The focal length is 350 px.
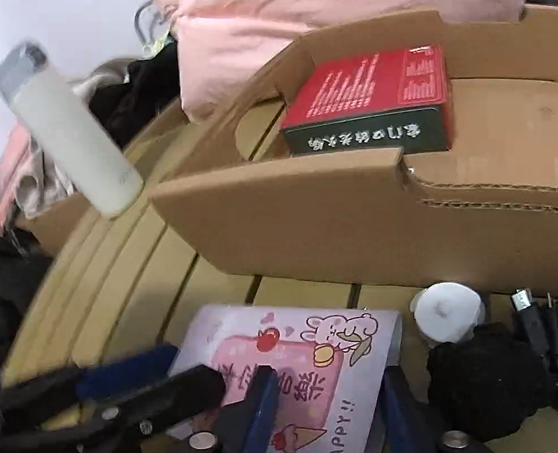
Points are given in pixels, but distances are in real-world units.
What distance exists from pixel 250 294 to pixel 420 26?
226mm

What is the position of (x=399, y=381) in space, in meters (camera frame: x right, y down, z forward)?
(0.038, 0.049, 0.097)

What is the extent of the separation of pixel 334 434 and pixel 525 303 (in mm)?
80

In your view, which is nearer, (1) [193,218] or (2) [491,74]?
(1) [193,218]

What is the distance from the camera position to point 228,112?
0.639 feet

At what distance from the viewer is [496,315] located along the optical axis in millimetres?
111

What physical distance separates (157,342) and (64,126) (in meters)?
0.243

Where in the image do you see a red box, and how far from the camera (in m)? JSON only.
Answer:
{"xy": [375, 96], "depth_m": 0.192}

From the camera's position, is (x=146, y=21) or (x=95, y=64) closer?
(x=146, y=21)

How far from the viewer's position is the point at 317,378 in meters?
0.113

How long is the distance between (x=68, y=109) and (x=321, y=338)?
0.325m

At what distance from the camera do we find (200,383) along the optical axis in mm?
121

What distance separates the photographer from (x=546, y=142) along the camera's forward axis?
155 mm

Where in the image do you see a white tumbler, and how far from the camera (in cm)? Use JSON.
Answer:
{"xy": [66, 130], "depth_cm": 29.0}

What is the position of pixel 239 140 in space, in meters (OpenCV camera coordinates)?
(-0.039, -0.083, 0.326)

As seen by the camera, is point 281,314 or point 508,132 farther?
point 508,132

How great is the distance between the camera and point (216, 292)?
7.68 inches

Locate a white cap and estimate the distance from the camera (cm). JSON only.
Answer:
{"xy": [448, 312], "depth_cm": 11.3}

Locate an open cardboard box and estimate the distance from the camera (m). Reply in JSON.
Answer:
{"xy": [476, 220], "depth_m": 0.092}

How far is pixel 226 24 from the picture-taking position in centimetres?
29.9

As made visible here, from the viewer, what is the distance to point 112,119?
527 millimetres
